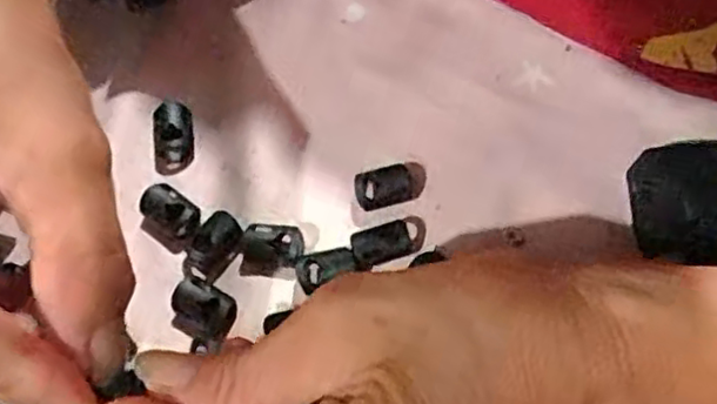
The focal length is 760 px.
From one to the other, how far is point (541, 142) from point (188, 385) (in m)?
0.15

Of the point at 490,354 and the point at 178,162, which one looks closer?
the point at 490,354

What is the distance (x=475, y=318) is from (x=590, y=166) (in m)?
0.12

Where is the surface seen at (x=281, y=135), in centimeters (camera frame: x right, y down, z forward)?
(-2.8, -2.5, 28.3)

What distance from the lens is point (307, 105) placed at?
0.29m

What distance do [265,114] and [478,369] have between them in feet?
0.50

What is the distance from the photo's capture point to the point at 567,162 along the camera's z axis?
10.56 inches

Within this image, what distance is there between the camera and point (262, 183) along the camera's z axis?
0.28 metres

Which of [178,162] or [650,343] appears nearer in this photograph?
[650,343]

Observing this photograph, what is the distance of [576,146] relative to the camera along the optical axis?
0.889 feet

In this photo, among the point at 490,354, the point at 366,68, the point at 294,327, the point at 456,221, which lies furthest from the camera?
the point at 366,68

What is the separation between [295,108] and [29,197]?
11.6cm

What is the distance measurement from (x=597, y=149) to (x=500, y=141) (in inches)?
1.37

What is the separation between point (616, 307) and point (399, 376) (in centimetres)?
5.5

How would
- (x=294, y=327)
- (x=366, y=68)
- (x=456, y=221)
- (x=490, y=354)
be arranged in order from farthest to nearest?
(x=366, y=68) → (x=456, y=221) → (x=294, y=327) → (x=490, y=354)

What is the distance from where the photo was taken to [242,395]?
7.50 inches

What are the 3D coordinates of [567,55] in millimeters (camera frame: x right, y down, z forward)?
(80, -56, 288)

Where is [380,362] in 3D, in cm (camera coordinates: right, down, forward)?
(0.5, 3.6, 17.1)

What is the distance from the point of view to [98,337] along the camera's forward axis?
7.91 inches

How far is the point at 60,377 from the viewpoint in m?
0.19

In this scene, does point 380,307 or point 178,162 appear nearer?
point 380,307

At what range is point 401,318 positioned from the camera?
173 millimetres

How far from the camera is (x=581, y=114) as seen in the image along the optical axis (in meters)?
0.28
